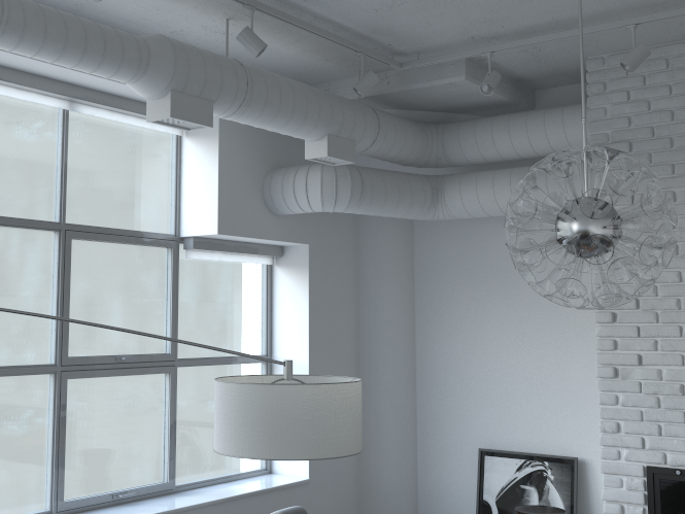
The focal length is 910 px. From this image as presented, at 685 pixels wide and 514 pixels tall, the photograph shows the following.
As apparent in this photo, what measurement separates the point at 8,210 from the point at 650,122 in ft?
66.4

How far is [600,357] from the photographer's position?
541 centimetres

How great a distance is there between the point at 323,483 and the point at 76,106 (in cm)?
304

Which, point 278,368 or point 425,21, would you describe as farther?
point 278,368

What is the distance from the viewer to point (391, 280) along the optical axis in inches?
265

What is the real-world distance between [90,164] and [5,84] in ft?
69.9

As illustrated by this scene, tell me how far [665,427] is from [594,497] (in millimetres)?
1010

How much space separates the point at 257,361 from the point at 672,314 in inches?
105

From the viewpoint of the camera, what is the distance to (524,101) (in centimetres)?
622

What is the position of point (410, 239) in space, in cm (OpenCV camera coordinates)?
(50, -13, 682)

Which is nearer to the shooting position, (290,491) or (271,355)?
(290,491)

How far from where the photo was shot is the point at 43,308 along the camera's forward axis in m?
23.2

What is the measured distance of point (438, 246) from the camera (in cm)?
673

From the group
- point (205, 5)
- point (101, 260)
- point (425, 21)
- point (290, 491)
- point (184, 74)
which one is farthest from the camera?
point (101, 260)

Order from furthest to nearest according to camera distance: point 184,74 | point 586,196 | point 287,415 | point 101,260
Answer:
point 101,260 → point 184,74 → point 586,196 → point 287,415

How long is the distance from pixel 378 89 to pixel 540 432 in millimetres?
2511

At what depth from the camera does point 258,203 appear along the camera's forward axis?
5.85 metres

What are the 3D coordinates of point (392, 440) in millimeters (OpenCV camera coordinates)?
(356, 1307, 6640)

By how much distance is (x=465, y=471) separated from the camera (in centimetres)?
652

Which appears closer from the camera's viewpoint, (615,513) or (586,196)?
(586,196)

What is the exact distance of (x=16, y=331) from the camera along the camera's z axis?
22.4 meters

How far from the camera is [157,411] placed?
25542 mm

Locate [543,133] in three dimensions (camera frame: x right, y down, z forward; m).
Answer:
(1.26, -0.78, 5.81)
